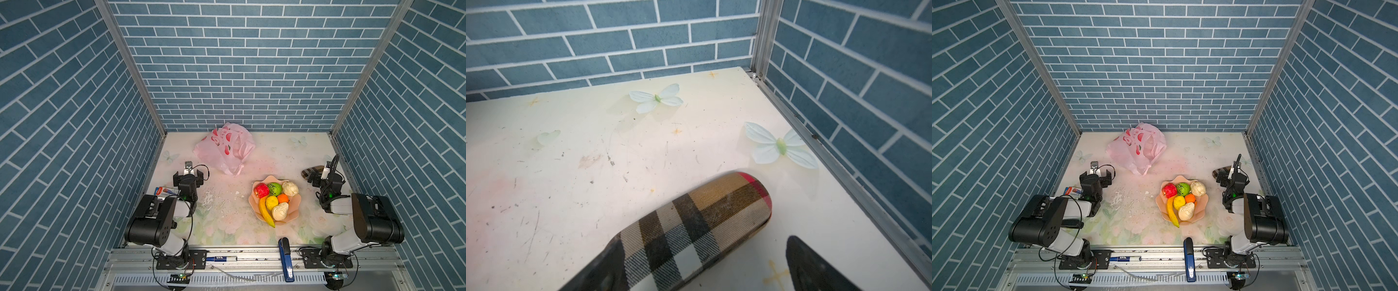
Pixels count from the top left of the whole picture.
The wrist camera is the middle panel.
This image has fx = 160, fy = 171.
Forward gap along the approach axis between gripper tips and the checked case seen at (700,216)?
Roughly 0.04 m.

